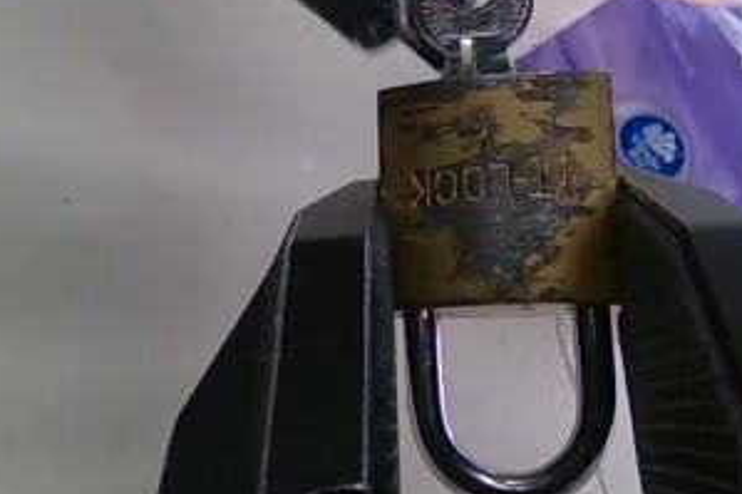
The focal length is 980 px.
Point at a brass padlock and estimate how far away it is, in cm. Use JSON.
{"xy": [495, 160], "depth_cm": 9.5}
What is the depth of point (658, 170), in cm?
26.6
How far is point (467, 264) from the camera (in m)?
0.093
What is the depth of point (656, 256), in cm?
8.1
